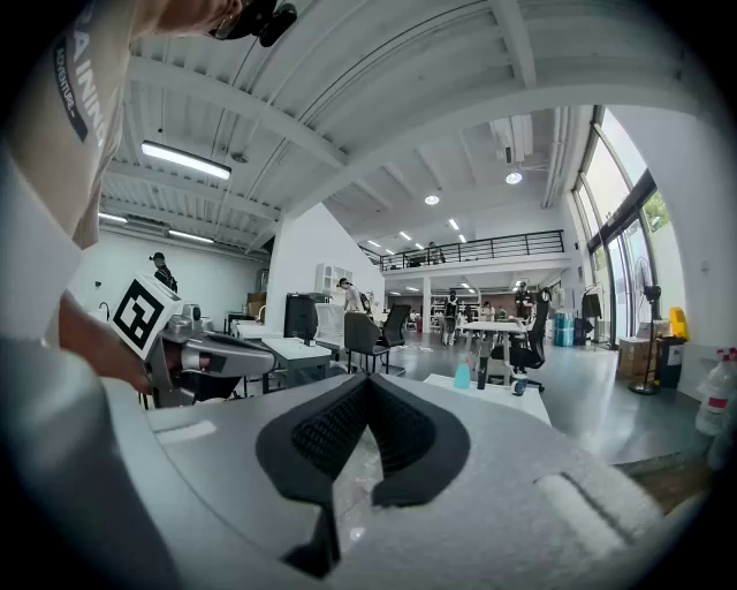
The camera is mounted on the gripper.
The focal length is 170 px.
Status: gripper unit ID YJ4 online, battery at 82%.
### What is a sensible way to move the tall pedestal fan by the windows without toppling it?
Hold its pole and keep it upright

### does the spot at pixel (403, 365) sit further than 20 ft away from the lens
No

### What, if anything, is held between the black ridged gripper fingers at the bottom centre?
Nothing

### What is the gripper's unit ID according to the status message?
YJ4

### Check whether the distance from the camera to the spot at pixel (420, 326) is below 30 ft.
Yes

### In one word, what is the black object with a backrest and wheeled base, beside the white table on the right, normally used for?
Sitting

### Say the depth of the spot at (483, 375). (Unit: feet)
Around 2.4 ft

### Given the spot at pixel (481, 160) and the spot at pixel (389, 241), return the one closer to the camera.
The spot at pixel (481, 160)

